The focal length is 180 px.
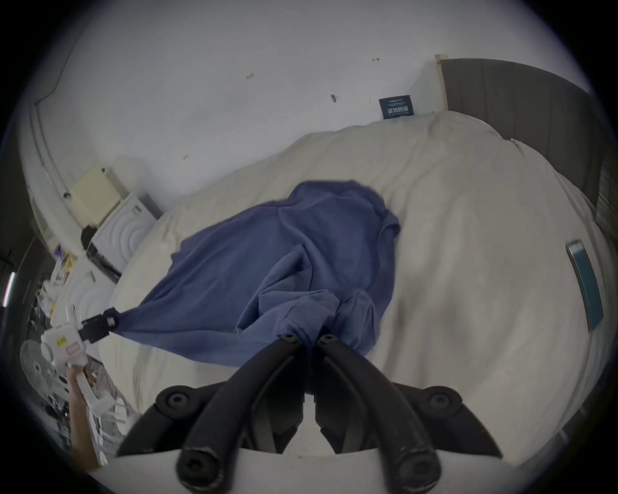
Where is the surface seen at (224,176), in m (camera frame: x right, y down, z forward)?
(-0.559, -0.470, 1.068)

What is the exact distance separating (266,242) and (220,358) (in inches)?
7.63

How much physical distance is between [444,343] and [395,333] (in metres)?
0.059

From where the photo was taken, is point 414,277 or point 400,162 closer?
point 414,277

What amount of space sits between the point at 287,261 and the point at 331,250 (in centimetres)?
6.0

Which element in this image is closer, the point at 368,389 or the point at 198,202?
the point at 368,389

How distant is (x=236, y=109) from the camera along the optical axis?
0.761m

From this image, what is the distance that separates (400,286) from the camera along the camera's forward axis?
0.207m

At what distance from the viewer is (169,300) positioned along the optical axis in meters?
0.276

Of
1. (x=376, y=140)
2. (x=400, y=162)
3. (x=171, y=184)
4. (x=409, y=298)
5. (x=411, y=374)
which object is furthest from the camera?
(x=171, y=184)

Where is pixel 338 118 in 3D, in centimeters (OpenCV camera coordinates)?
(15.2, -67.0, 79.1)

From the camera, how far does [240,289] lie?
0.860 feet

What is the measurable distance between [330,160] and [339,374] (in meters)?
0.568

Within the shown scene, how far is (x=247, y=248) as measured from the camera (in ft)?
1.017

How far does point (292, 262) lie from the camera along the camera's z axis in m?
0.238

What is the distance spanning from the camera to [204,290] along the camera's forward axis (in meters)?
0.278

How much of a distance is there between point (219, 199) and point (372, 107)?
0.875m

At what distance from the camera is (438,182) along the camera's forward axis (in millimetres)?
287

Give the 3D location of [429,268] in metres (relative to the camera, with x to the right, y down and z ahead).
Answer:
(0.157, 0.028, 0.205)

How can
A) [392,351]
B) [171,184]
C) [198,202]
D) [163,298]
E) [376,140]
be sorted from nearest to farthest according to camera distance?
[392,351]
[163,298]
[376,140]
[198,202]
[171,184]

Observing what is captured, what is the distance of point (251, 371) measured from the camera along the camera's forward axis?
0.200 feet

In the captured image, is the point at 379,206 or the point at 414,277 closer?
the point at 414,277

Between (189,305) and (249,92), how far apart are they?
1006 mm
